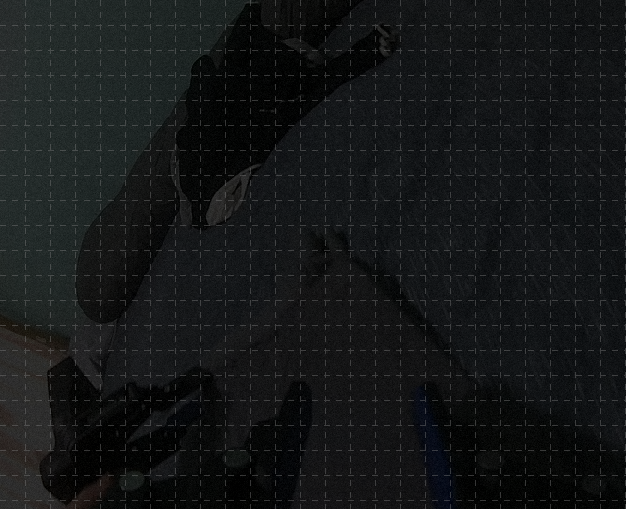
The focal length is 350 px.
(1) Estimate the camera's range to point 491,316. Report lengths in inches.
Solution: 5.4 in.
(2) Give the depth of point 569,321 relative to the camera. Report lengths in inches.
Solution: 4.2 in.
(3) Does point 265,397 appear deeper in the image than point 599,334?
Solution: Yes.
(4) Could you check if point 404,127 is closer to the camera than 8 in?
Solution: No.
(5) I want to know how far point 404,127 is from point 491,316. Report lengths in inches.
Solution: 6.8 in.
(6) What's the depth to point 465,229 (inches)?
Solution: 6.7 in.
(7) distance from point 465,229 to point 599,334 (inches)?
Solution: 3.5 in.
